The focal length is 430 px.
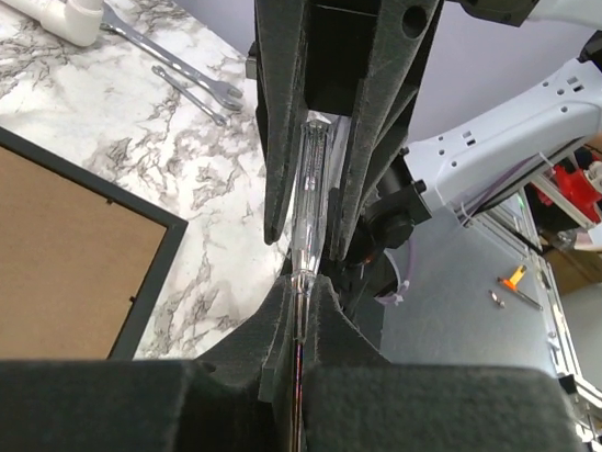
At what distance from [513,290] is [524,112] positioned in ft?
1.529

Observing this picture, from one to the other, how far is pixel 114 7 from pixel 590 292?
2663 millimetres

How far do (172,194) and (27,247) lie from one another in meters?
0.148

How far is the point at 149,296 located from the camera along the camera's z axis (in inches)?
14.33

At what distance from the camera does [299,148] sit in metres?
0.154

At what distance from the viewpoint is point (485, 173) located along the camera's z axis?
0.422 metres

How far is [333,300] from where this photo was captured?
118mm

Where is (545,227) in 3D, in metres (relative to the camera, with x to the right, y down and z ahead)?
(0.830, 0.005, 1.408)

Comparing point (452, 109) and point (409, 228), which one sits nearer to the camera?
point (409, 228)

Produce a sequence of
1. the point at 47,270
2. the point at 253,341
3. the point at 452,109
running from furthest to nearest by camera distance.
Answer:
the point at 452,109
the point at 47,270
the point at 253,341

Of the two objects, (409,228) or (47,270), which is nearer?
(47,270)

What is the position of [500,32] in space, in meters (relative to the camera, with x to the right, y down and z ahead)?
(0.290, -0.281, 0.609)

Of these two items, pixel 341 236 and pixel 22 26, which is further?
pixel 22 26

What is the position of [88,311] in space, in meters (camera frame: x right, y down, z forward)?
(-0.161, 0.065, 0.332)

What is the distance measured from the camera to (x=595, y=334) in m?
2.158

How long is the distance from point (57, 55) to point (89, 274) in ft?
0.868

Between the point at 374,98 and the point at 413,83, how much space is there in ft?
0.142

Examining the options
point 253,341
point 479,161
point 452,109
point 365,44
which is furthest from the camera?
point 452,109

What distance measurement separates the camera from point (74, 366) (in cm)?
3.5

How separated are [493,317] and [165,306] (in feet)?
1.749

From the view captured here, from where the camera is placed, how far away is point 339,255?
0.503 feet

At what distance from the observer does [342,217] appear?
148mm

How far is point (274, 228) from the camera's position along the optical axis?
0.504 feet
